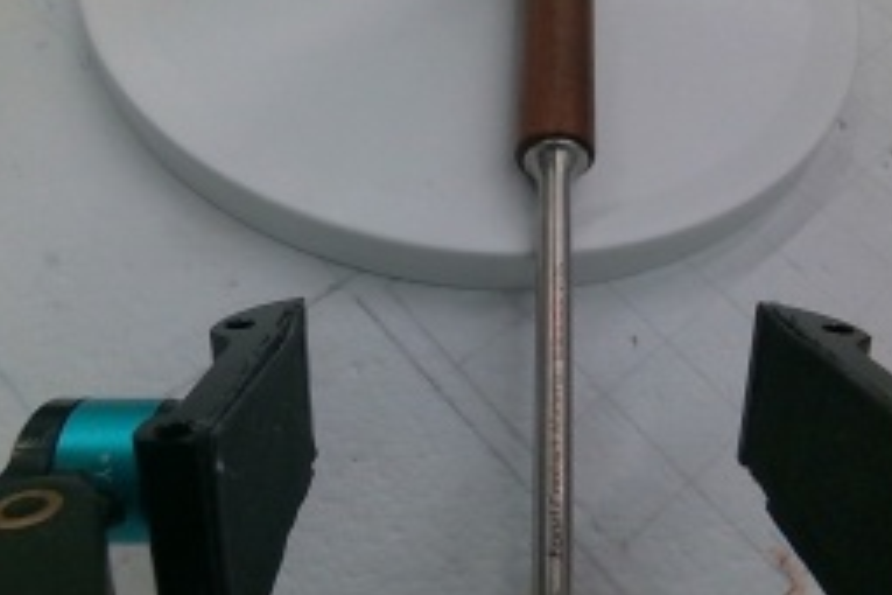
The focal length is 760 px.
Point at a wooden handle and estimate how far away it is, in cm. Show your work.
Pixel: (550, 89)
Edges: (522, 29), (589, 29)
Apparent span = 589 - 522 = 67 px
Actual span ≈ 1.5 cm
Distance from the camera = focal length * actual span / apparent span = 760 * 1.5 / 67 = 17.0 cm
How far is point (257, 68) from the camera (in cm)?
17.9
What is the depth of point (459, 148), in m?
0.173
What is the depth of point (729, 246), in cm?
17.9
